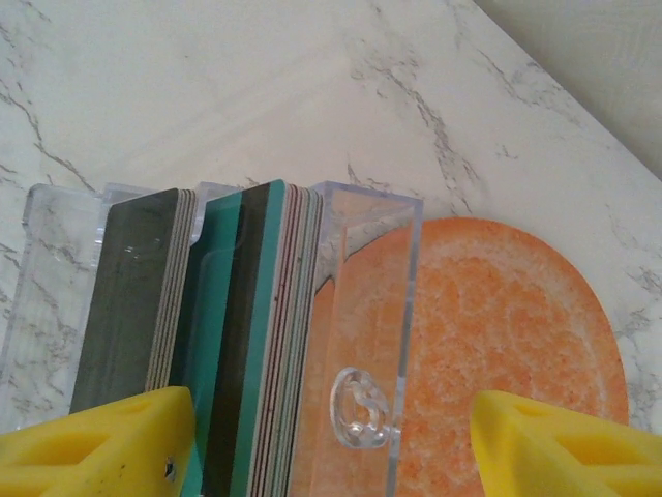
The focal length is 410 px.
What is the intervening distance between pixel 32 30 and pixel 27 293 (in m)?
0.10

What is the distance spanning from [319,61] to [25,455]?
185 millimetres

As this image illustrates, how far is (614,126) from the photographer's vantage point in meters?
0.26

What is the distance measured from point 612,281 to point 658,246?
5.1 cm

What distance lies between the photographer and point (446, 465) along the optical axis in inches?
7.61

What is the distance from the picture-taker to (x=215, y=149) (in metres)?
0.17

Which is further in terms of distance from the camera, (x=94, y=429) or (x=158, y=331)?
(x=158, y=331)

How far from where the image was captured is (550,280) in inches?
8.80

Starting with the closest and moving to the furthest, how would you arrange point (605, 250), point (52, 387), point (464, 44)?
point (52, 387) < point (464, 44) < point (605, 250)

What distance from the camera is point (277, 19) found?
189 mm

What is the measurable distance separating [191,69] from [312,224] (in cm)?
12.4

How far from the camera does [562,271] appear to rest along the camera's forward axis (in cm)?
22.6

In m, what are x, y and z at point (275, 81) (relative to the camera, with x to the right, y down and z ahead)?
(-0.025, -0.078, 0.186)

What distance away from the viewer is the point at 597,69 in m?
0.24

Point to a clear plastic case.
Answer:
(367, 312)

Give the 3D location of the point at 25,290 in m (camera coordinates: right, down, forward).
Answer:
(-0.112, 0.014, 0.147)

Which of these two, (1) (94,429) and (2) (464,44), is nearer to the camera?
(1) (94,429)

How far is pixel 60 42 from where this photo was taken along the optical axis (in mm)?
158
